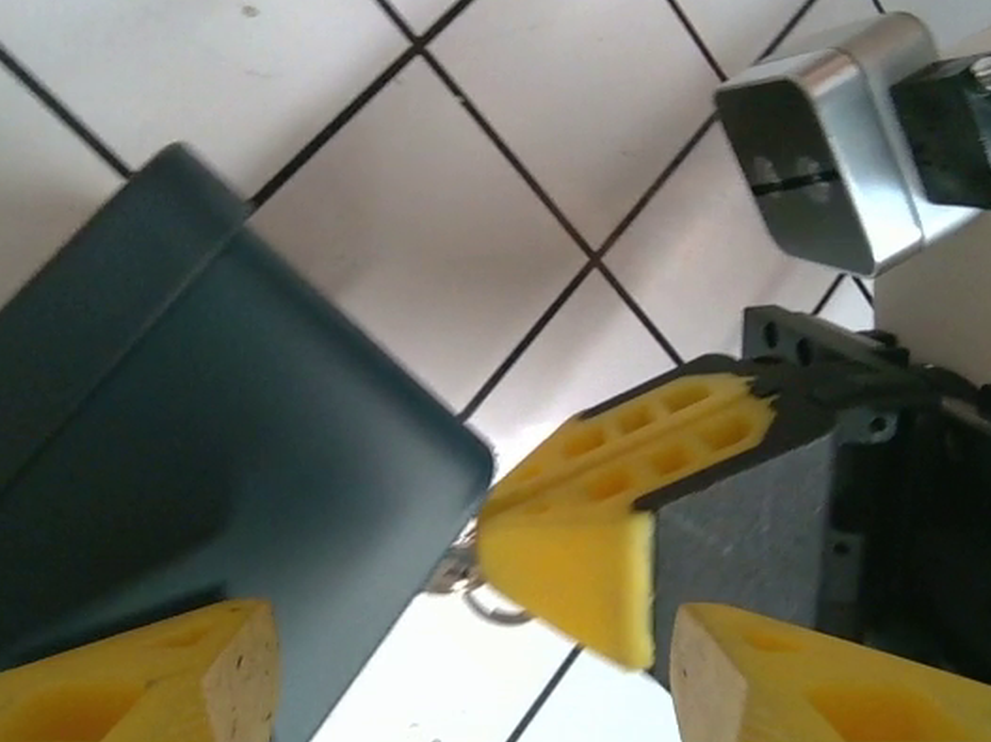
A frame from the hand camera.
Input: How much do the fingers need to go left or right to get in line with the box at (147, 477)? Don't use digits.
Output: left: five centimetres
